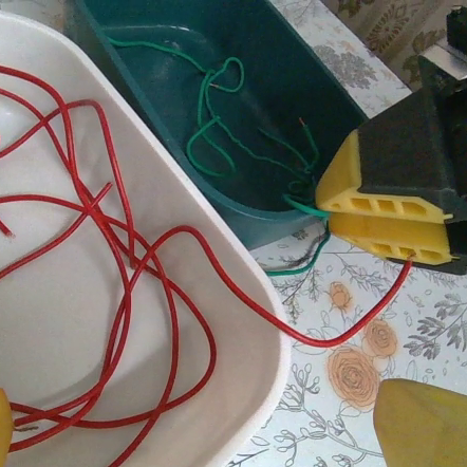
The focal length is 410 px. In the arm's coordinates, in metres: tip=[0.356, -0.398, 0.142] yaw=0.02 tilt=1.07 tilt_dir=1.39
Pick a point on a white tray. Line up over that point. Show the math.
White tray: pixel (31, 340)
Where the gripper would land: (103, 463)
Offset right in the picture ≈ -0.041 m
Offset up in the picture ≈ 0.053 m
Picture right, in the arm's axes = (cos(yaw), sin(yaw)) = (cos(0.02), sin(0.02)) = (1.000, 0.020)
Picture up, in the arm's axes = (-sin(yaw), cos(yaw)) = (-0.020, 1.000)
Move = offset right × picture right + offset up × picture up = -0.041 × (1.000, 0.020) + 0.053 × (-0.020, 1.000) = (-0.042, 0.052) m
New position = tip + move = (0.356, -0.398) + (-0.042, 0.052) = (0.314, -0.346) m
Length of the move = √((-0.042)² + 0.052²) = 0.067 m
Lined up already (within 0.02 m)? 0.067 ≥ 0.02, so no
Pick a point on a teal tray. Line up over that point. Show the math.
Teal tray: pixel (290, 87)
Where the gripper would land: (103, 463)
Offset right in the picture ≈ 0.111 m
Offset up in the picture ≈ 0.263 m
Picture right, in the arm's axes = (cos(yaw), sin(yaw)) = (cos(0.02), sin(0.02)) = (1.000, 0.020)
Picture up, in the arm's axes = (-sin(yaw), cos(yaw)) = (-0.020, 1.000)
Move = offset right × picture right + offset up × picture up = 0.111 × (1.000, 0.020) + 0.263 × (-0.020, 1.000) = (0.106, 0.265) m
New position = tip + move = (0.356, -0.398) + (0.106, 0.265) = (0.462, -0.133) m
Length of the move = √(0.106² + 0.265²) = 0.285 m
Lined up already (within 0.02 m)? 0.285 ≥ 0.02, so no
